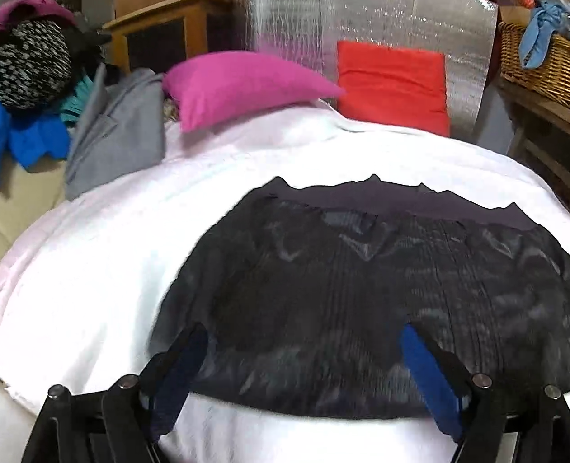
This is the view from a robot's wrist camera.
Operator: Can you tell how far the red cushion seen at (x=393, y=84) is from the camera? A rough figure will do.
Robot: 77 cm
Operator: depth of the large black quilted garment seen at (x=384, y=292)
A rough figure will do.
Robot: 28 cm
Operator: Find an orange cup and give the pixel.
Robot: can't see any orange cup
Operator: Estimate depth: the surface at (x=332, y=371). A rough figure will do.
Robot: 21 cm
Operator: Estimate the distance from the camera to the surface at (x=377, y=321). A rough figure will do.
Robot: 25 cm
